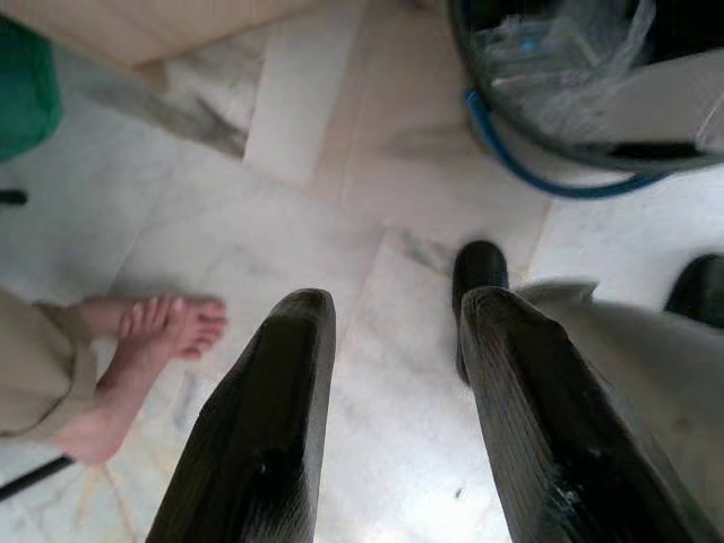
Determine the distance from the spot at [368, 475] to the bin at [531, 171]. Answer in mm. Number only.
469
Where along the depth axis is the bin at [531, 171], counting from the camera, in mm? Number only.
419
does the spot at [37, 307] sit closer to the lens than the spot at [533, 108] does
no
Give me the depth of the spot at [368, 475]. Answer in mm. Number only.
653
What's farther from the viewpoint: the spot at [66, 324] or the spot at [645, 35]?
spot at [66, 324]
